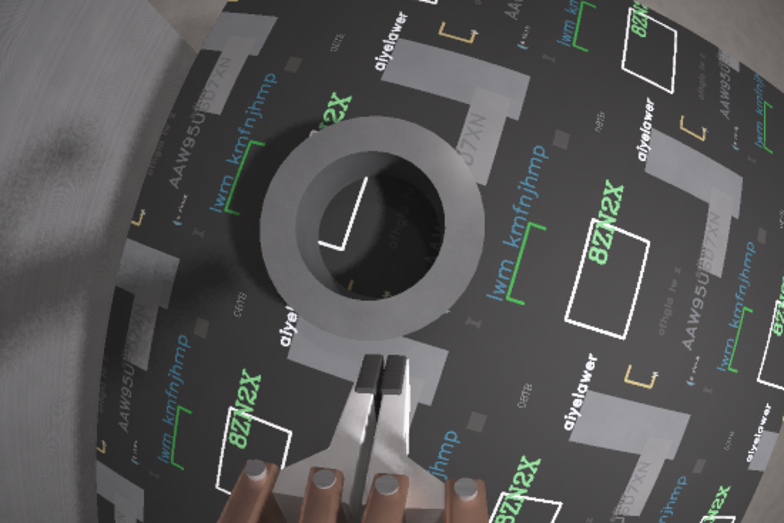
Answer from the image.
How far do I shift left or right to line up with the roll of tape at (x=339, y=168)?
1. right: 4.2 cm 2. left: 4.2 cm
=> 2. left: 4.2 cm
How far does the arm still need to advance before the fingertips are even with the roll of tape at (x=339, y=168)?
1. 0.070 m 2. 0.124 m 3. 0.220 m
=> 2. 0.124 m
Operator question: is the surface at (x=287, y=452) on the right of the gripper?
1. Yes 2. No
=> 2. No
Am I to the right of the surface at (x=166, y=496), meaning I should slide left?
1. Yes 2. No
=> 1. Yes
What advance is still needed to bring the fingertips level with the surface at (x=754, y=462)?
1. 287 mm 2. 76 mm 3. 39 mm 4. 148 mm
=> 2. 76 mm
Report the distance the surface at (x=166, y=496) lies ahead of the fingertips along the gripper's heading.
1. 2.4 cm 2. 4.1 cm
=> 2. 4.1 cm
